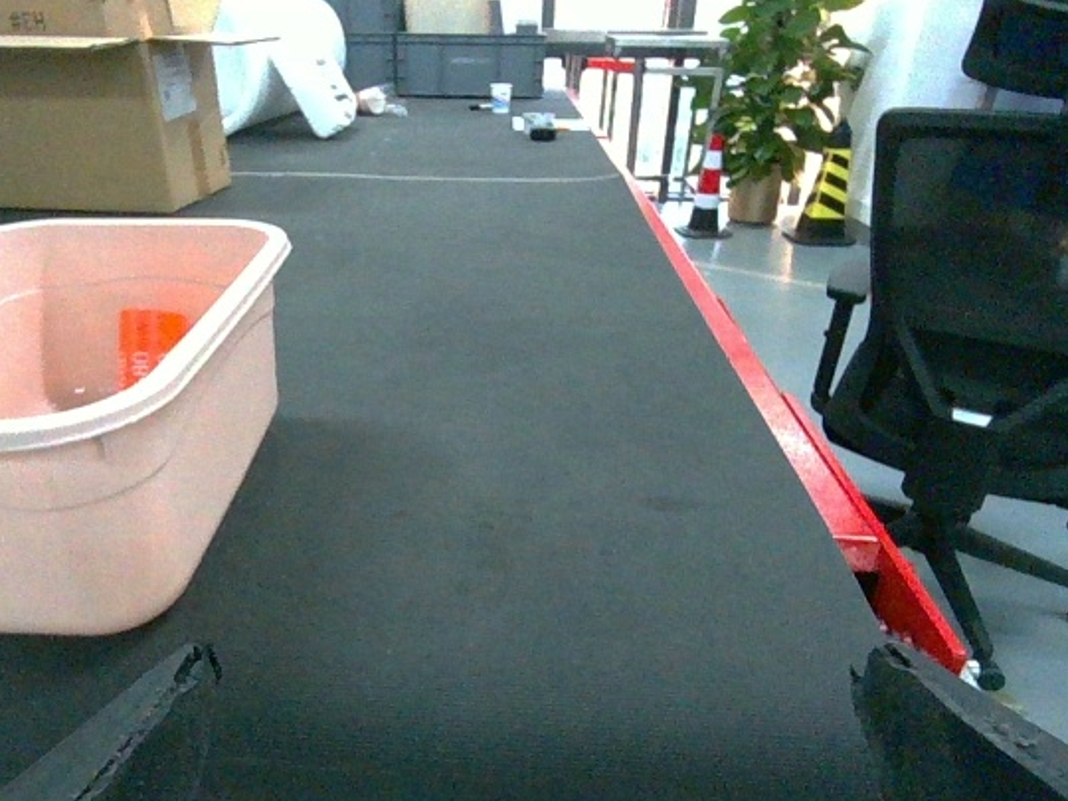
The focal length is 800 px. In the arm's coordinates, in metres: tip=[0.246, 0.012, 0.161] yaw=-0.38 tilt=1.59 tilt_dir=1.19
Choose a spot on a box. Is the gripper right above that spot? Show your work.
Box: at (0, 491)
Where the gripper would land: below the picture
Offset right in the picture ≈ -0.212 m
Offset up in the picture ≈ 0.223 m
Picture right, in the arm's axes = (cos(yaw), sin(yaw)) = (cos(-0.38), sin(-0.38)) = (0.929, -0.371)
Picture up, in the arm's axes = (-sin(yaw), cos(yaw)) = (0.371, 0.929)
Move = offset right × picture right + offset up × picture up = -0.212 × (0.929, -0.371) + 0.223 × (0.371, 0.929) = (-0.114, 0.286) m
Goal = tip + move = (0.246, 0.012) + (-0.114, 0.286) = (0.132, 0.298) m
Distance to move = √((-0.114)² + 0.286²) = 0.308 m
Lined up (within 0.02 m)? 0.308 ≥ 0.02, so no
